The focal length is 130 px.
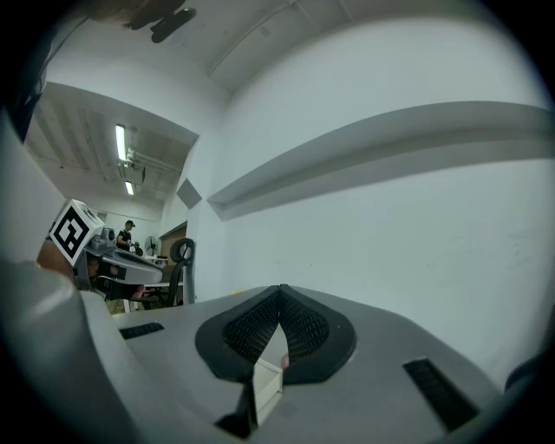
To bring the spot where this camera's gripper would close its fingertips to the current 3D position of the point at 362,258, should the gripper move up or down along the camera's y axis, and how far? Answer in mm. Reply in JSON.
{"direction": "down", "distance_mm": 74}

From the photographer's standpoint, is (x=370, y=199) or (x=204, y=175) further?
(x=204, y=175)

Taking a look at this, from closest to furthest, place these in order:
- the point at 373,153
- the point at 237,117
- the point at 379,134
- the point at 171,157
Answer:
the point at 379,134
the point at 373,153
the point at 237,117
the point at 171,157

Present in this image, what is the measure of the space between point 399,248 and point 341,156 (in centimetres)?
41.3

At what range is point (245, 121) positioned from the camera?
77.9 centimetres

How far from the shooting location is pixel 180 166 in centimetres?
260.7

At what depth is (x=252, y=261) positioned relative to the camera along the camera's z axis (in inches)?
28.24

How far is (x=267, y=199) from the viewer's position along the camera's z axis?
0.73 metres

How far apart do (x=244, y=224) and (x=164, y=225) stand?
3.77 meters

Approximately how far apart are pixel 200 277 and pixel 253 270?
43.9 cm

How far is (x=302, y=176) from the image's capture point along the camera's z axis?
60.7 cm

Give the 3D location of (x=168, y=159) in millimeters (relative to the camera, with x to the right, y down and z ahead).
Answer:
(-2712, -1514, 2496)

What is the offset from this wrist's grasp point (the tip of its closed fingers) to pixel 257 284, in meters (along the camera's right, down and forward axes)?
(-0.110, 0.292, 0.559)

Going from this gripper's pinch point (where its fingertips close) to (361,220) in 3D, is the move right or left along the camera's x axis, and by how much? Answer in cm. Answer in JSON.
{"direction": "right", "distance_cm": 29.6}

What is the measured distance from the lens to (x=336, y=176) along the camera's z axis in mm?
501

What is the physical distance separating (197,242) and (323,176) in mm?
893

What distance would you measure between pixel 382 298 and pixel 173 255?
1027mm

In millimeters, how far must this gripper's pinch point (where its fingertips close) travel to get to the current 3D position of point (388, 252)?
432

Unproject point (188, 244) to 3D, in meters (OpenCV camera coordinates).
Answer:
(-0.634, 0.160, 0.811)

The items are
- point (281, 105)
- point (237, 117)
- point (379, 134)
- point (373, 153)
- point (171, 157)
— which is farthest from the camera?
point (171, 157)

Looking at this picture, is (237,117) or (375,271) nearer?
(375,271)

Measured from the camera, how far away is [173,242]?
239.2cm

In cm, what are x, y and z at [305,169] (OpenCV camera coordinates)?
(12.9, -24.8, 59.6)

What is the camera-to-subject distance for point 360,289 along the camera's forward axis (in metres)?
0.38

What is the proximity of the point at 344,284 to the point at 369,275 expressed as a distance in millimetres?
94

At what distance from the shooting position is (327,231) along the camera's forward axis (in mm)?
489

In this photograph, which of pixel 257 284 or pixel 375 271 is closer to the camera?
pixel 375 271
